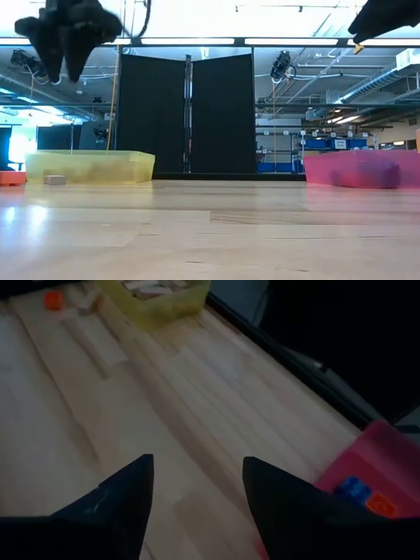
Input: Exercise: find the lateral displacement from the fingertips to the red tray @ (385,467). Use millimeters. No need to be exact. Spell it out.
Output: Right: three hundred two millimetres
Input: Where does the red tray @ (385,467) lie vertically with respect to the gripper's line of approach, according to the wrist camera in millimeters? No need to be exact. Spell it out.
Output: Down: one hundred forty-two millimetres
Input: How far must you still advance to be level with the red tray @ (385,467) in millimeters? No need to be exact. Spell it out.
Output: Two hundred thirty-four millimetres
